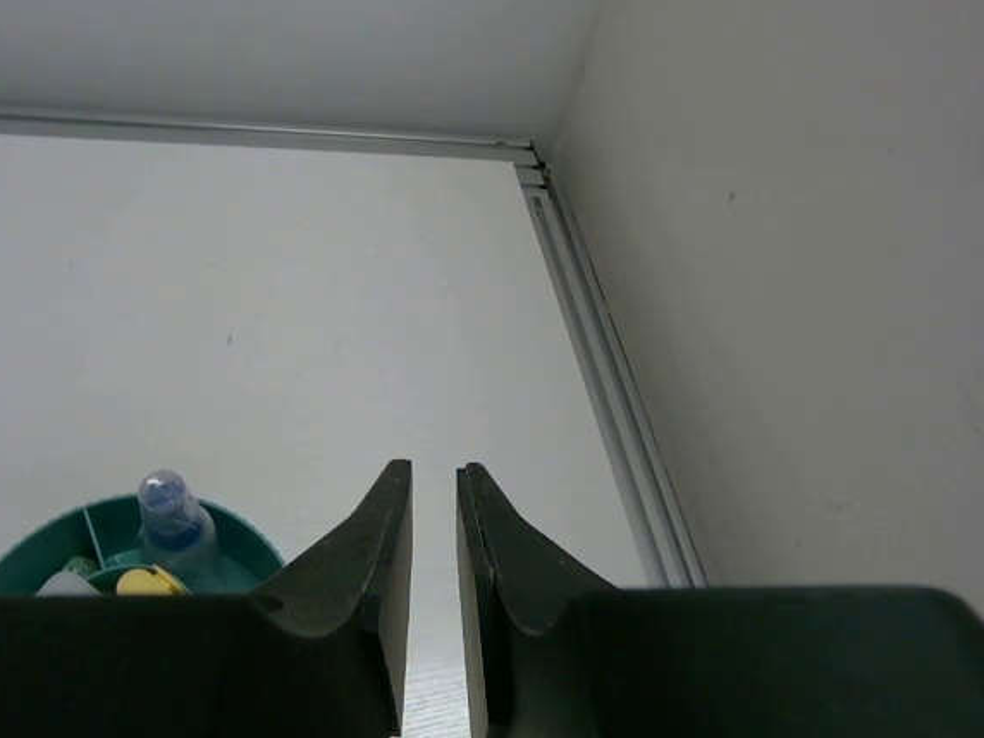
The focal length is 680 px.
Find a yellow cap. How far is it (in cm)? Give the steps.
Position in the image: (155, 575)
Edge pixels: (119, 580), (176, 580)
Span in pixels = 176 - 119 = 57 px
Physical span ~ 2.0 cm
Depth = focal length * physical span / span in pixels = 680 * 2.0 / 57 = 23.9 cm
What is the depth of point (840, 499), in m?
0.396
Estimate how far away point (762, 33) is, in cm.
44.3
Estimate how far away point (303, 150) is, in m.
0.629
